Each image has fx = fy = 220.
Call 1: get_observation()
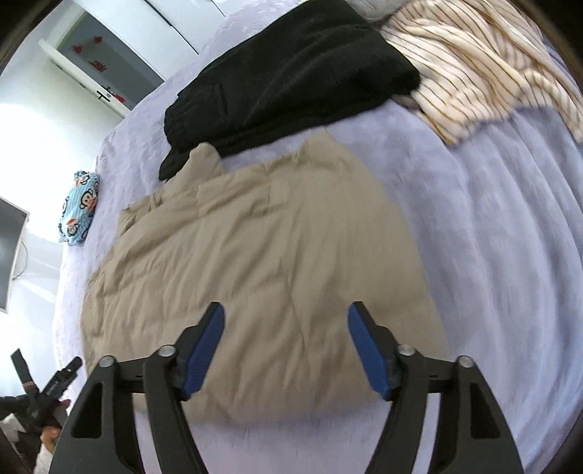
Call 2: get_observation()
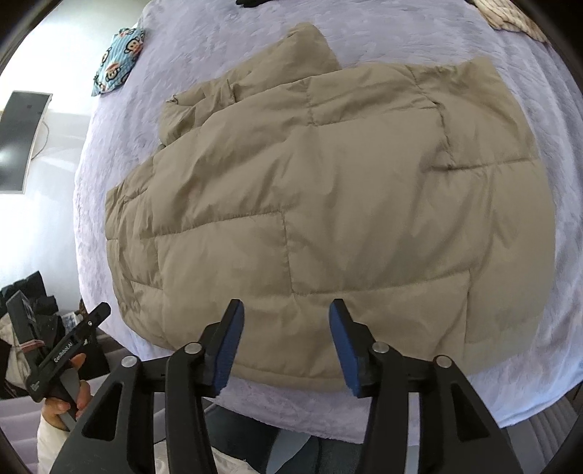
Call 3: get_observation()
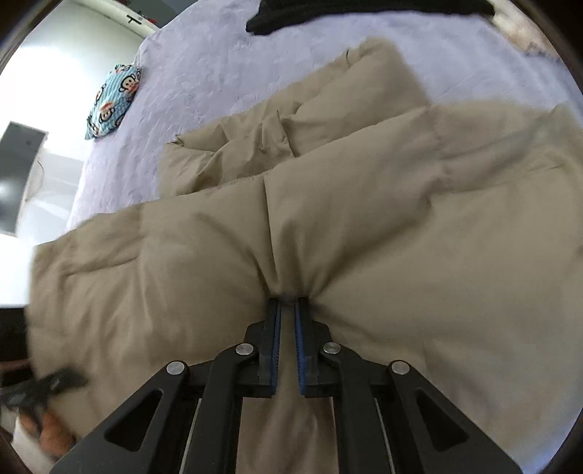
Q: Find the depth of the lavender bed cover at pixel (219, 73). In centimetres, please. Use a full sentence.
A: The lavender bed cover at pixel (219, 73) appears at a camera distance of 29.0 cm.
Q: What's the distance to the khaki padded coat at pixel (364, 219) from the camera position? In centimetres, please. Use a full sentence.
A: From the lens, the khaki padded coat at pixel (364, 219) is about 10.8 cm away.
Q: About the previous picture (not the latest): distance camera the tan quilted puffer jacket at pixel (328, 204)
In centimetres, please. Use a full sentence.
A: Along the camera's viewing axis, the tan quilted puffer jacket at pixel (328, 204) is 15.5 cm out.
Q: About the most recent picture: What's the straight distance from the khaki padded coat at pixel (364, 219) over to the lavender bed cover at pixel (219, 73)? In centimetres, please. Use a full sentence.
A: The distance of the khaki padded coat at pixel (364, 219) from the lavender bed cover at pixel (219, 73) is about 37.8 cm.
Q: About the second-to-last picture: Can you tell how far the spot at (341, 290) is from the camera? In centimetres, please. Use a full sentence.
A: Relative to the camera, the spot at (341, 290) sits at a depth of 16.3 cm.
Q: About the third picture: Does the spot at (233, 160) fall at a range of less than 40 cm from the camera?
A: yep
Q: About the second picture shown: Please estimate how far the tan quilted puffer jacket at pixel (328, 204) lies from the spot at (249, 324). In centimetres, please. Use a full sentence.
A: The distance of the tan quilted puffer jacket at pixel (328, 204) from the spot at (249, 324) is about 12.7 cm.
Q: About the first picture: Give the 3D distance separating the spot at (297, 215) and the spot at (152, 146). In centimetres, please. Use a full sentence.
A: Between the spot at (297, 215) and the spot at (152, 146), the distance is 54.4 cm.
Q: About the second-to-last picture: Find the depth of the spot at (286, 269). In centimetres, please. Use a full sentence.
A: The depth of the spot at (286, 269) is 18.0 cm.
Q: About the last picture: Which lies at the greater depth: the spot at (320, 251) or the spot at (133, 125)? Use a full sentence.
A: Out of the spot at (320, 251) and the spot at (133, 125), the one further from the camera is the spot at (133, 125).
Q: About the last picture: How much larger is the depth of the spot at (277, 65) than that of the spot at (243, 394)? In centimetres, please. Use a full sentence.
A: Depth-wise, the spot at (277, 65) exceeds the spot at (243, 394) by 17.5 cm.
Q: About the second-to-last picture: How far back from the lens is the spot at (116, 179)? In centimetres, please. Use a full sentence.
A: The spot at (116, 179) is at a depth of 39.4 cm.
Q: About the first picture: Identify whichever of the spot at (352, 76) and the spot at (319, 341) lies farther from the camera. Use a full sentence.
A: From the camera's viewpoint, the farther of the spot at (352, 76) and the spot at (319, 341) is the spot at (352, 76).
